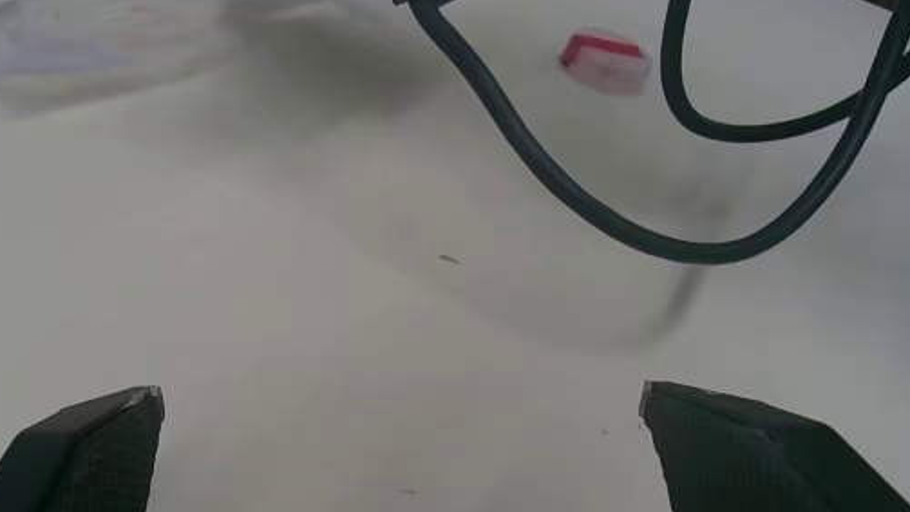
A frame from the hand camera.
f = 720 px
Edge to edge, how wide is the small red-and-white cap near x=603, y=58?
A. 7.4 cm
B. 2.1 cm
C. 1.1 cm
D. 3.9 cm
D.
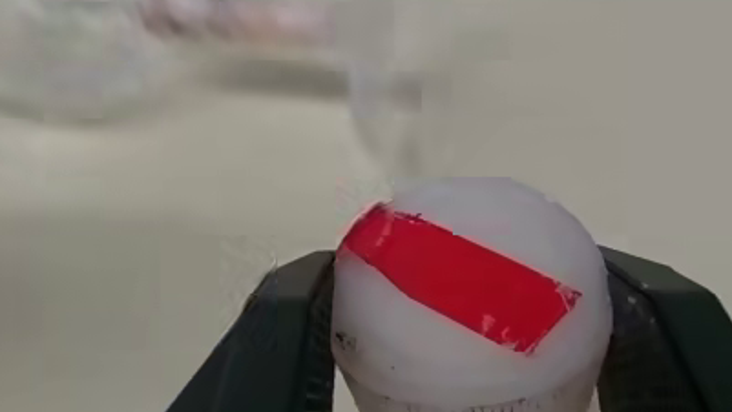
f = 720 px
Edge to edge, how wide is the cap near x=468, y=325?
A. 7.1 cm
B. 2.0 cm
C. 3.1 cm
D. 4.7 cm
C.
